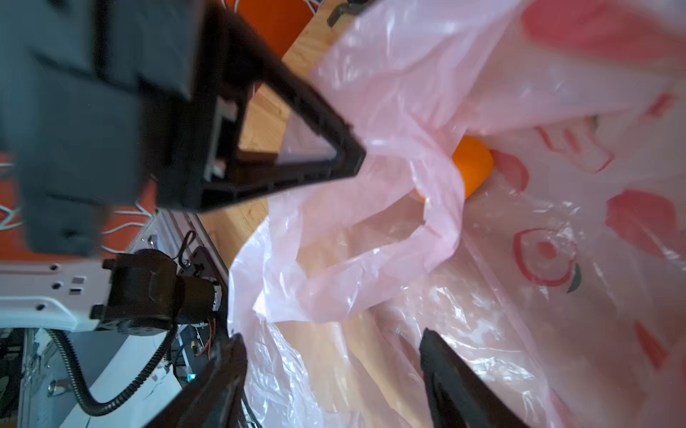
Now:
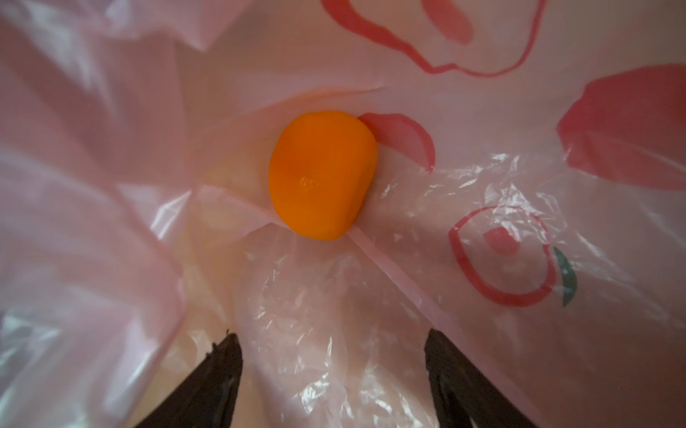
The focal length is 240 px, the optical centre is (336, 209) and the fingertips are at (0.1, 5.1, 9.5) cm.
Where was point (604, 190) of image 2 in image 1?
[617, 243]
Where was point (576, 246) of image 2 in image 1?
[589, 266]
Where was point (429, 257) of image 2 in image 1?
[493, 243]
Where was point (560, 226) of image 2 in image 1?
[585, 253]
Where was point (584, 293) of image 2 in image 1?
[582, 290]
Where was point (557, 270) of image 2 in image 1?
[572, 274]
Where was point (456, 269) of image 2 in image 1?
[511, 255]
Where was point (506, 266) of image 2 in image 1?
[542, 263]
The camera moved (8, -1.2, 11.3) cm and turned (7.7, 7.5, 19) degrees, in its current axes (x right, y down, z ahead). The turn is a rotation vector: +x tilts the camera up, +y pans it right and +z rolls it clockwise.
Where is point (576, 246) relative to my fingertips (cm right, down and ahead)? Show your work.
Match in image 1: (589, 266)
Lens distortion: small
Without the rotation = (589, 266) rotated by (-7.7, -7.5, -19) degrees = (543, 218)
Shift in x = 543 - 576 = -33 px
Pixels from centre = 543 - 336 = 207 px
Depth = (focal length * move right - pixels from centre * move ahead) / shift = (240 * 8 - 207 * 11.3) / (-33) = (1920 - 2339.1) / (-33) = -419.1 / (-33) = 12.7 cm
Right of the camera: about 12.8 cm
Down from the camera: about 1.8 cm
Offset = (right, down, depth) - fingertips = (12.8, 1.8, 12.7) - (0.1, 5.1, 9.5) = (12.7, -3.3, 3.2) cm
Between the fingers? no
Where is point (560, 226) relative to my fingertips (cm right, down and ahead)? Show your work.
Match in image 1: (585, 253)
Lens distortion: small
Without the rotation = (585, 253) rotated by (-7.7, -7.5, -19) degrees = (535, 208)
Shift in x = 535 - 560 = -25 px
Pixels from centre = 535 - 336 = 199 px
Depth = (focal length * move right - pixels from centre * move ahead) / shift = (240 * 8 - 199 * 11.3) / (-25) = (1920 - 2248.7) / (-25) = -328.7 / (-25) = 13.1 cm
Right of the camera = (x - centre x) * depth / focal length = (560 - 336) * 13.1 / 240 = 12.2 cm
Down from the camera = (y - centre y) * depth / focal length = (226 - 209) * 13.1 / 240 = 0.9 cm
Offset = (right, down, depth) - fingertips = (12.2, 0.9, 13.1) - (0.1, 5.1, 9.5) = (12.1, -4.2, 3.6) cm
Between the fingers? no
